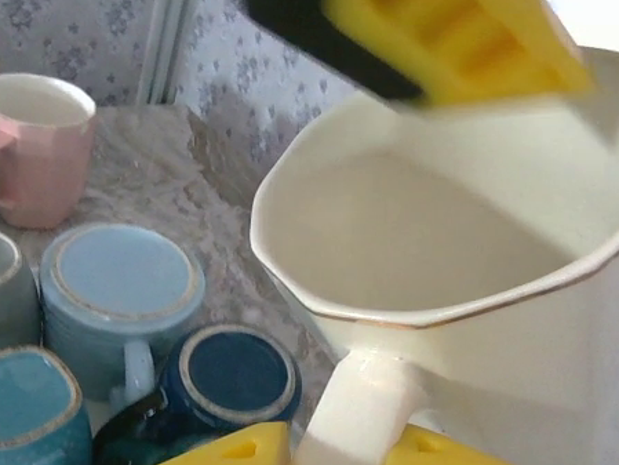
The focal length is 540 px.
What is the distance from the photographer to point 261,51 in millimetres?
643

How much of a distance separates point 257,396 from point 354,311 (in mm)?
238

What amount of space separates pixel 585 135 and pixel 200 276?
11.61 inches

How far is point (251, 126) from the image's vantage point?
680mm

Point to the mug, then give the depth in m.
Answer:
[487,260], 0.146 m

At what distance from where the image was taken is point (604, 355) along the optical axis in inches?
3.40

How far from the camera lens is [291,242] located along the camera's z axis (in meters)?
0.122

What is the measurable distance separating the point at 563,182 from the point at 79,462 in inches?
9.65

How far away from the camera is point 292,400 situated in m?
0.315

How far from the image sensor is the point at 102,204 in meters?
0.531

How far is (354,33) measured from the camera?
79mm

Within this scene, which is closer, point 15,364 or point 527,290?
point 527,290

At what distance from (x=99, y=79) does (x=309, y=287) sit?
0.690 m

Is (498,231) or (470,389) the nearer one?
(470,389)

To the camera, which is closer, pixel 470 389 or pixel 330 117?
pixel 470 389

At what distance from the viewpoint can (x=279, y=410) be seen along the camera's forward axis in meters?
0.305

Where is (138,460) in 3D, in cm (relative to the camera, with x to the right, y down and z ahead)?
(-8.7, 11.6, 27.3)

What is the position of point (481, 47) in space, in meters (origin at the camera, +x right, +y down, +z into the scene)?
(0.028, -0.030, 0.086)
